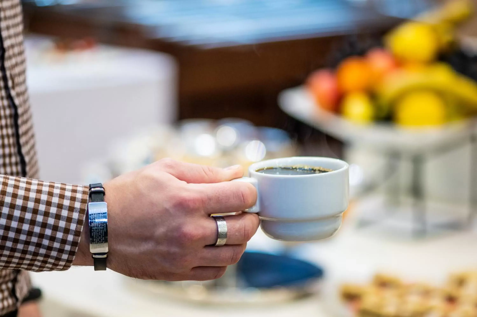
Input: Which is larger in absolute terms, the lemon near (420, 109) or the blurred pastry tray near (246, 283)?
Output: the blurred pastry tray
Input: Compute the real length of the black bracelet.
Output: around 8 cm
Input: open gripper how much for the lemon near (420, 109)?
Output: around 5 cm
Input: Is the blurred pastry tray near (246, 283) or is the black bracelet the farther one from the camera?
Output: the blurred pastry tray
